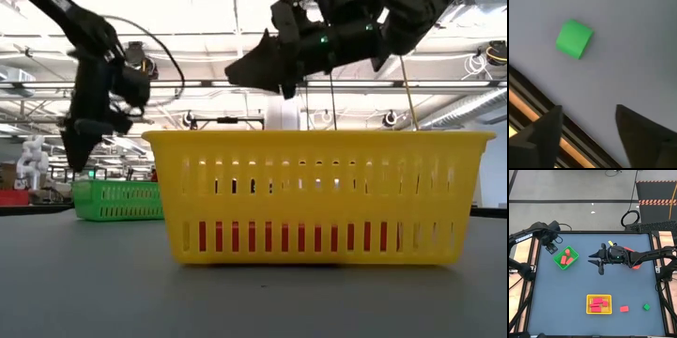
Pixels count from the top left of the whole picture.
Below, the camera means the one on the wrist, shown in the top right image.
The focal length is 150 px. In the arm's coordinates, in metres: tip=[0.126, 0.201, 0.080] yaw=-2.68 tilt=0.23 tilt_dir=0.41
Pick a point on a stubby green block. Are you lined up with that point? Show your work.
Stubby green block: at (574, 38)
Where the gripper would land: (603, 76)
Error right in the image ≈ -0.032 m
Error up in the image ≈ 0.047 m
Image right, in the arm's axes = (cos(yaw), sin(yaw)) = (cos(-2.68), sin(-2.68)) = (-0.895, -0.445)
Image up, in the arm's axes = (-sin(yaw), cos(yaw)) = (0.445, -0.895)
Move = error right × image right + error up × image up = -0.032 × (-0.895, -0.445) + 0.047 × (0.445, -0.895) = (0.050, -0.028) m
New position = tip + move = (0.126, 0.201) + (0.050, -0.028) = (0.176, 0.173) m
Distance to move = √(0.050² + (-0.028)²) = 0.057 m
Lined up (within 0.02 m)? 0.057 ≥ 0.02, so no
